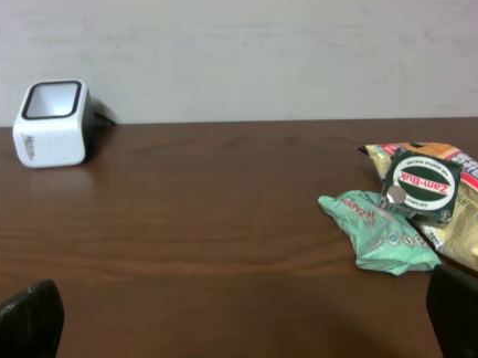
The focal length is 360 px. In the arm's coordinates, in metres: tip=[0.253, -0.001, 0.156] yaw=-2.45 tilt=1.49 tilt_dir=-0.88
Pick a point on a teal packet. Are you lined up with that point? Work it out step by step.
Teal packet: pixel (392, 250)
Going straight down, the gripper lands: below the picture
Offset right in the picture: about 0.132 m
Offset up in the picture: about 0.172 m
Picture right, in the arm's axes = (cos(yaw), sin(yaw)) = (cos(-2.45), sin(-2.45)) = (-0.770, -0.638)
Picture up, in the arm's axes = (-sin(yaw), cos(yaw)) = (0.638, -0.770)
Move = offset right * picture right + offset up * picture up = 0.132 * (-0.770, -0.638) + 0.172 * (0.638, -0.770) = (0.008, -0.217) m
Goal = tip + move = (0.253, -0.001) + (0.008, -0.217) = (0.261, -0.218) m
Distance to move = sqrt(0.008^2 + (-0.217)^2) = 0.217 m
Lined up (within 0.02 m)? 0.217 >= 0.02, so no
